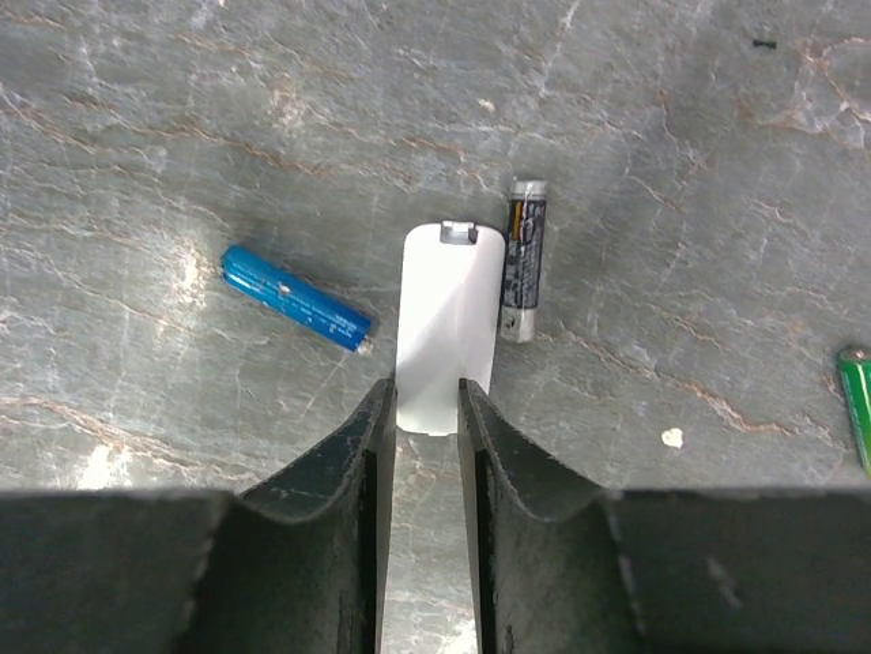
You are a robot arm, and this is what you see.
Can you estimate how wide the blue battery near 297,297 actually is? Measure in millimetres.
10
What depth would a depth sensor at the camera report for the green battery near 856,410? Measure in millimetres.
155
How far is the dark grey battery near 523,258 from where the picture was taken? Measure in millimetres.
144
